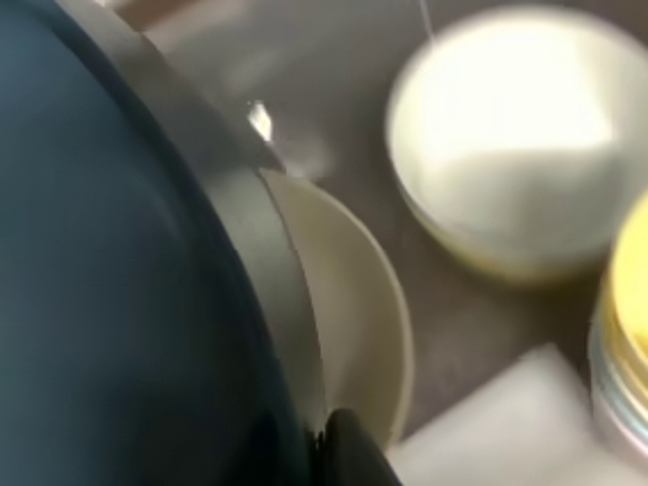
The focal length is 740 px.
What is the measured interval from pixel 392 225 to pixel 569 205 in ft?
0.281

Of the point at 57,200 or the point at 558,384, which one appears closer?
the point at 57,200

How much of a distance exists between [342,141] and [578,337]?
152mm

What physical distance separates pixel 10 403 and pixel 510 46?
0.883 feet

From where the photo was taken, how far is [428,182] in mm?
329

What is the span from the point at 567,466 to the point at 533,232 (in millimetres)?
101

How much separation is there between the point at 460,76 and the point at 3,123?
0.245 meters

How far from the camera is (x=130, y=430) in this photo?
0.465 ft

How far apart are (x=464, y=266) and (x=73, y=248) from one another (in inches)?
9.68

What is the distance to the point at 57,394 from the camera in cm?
14.5

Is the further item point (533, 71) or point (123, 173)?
point (533, 71)

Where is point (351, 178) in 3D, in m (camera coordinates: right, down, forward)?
(0.014, -0.035, 0.394)

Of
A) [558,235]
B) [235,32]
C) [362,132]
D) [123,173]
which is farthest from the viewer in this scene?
[362,132]

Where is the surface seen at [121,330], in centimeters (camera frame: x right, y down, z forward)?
(-3.9, 1.7, 14.1)

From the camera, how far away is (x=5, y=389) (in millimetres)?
146

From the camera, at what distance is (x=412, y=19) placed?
35.2cm

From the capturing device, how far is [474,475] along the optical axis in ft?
1.068

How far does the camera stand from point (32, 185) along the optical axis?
0.134 metres

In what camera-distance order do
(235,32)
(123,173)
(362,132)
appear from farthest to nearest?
(362,132) → (235,32) → (123,173)

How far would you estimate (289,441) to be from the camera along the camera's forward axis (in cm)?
7.5

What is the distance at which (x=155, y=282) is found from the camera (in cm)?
13.8

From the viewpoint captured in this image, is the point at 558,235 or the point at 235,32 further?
the point at 558,235

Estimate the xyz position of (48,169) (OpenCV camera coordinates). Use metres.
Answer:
(-0.051, -0.014, 0.133)
